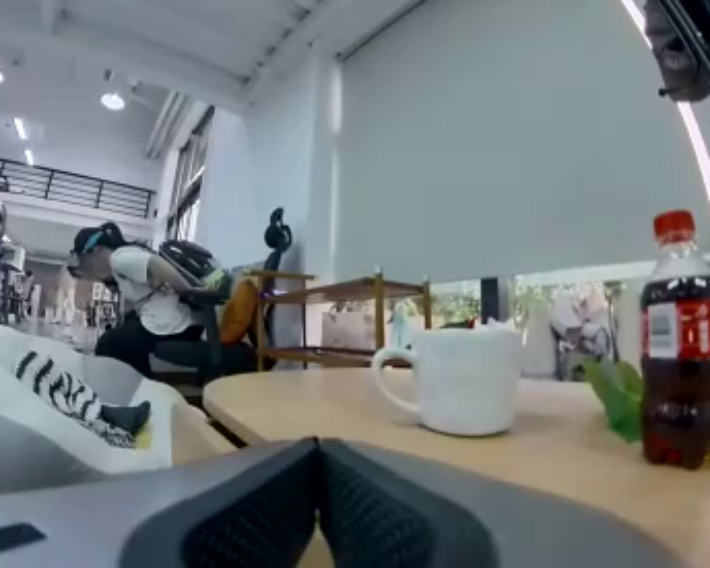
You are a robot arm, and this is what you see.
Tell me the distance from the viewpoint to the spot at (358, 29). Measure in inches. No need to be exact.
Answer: 77in
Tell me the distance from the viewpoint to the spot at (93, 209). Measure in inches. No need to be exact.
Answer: 183in
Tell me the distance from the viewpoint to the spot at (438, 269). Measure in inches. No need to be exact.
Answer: 56in
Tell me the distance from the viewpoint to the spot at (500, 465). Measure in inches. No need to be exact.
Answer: 7in
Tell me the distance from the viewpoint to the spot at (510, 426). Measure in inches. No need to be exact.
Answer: 11in
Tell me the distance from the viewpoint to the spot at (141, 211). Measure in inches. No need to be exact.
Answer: 206in
